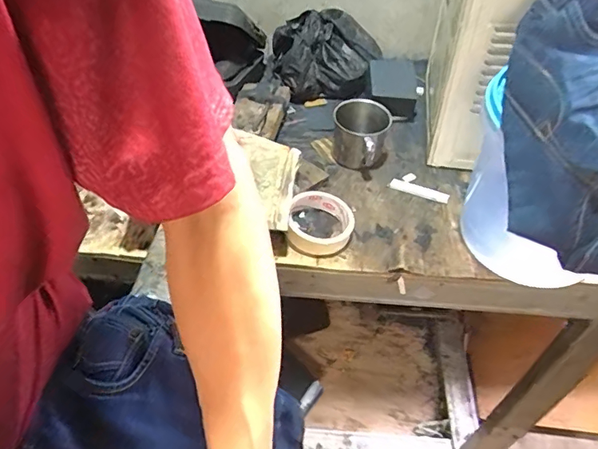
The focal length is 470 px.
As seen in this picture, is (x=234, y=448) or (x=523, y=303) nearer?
(x=234, y=448)

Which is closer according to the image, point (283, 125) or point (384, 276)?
point (384, 276)

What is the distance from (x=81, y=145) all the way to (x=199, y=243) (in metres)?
0.097

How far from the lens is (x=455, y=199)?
67.2cm

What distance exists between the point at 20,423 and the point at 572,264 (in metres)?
0.480

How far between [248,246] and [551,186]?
0.268 m

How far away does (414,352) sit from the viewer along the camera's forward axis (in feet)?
4.557

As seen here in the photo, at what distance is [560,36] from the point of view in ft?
1.481

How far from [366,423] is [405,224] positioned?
0.821 metres

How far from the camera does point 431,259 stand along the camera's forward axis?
0.594 meters

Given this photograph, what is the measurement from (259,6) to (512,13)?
567 millimetres

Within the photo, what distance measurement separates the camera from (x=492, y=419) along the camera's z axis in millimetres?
964

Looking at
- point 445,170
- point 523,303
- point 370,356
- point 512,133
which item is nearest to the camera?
point 512,133

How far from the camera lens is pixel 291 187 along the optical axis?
0.608m

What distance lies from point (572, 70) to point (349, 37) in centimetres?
46.8

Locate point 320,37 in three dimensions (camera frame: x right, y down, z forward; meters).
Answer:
(0.036, -0.319, 0.797)

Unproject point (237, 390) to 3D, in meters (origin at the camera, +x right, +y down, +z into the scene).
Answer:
(-0.043, 0.115, 0.321)

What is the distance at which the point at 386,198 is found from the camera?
0.675m

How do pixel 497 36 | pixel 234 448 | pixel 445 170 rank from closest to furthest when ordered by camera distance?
1. pixel 234 448
2. pixel 497 36
3. pixel 445 170

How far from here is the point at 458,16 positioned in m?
0.581

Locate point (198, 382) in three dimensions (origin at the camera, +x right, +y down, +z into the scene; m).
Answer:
(-0.074, 0.116, 0.340)

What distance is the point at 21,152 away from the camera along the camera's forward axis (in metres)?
0.226

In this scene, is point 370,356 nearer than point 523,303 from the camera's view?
No
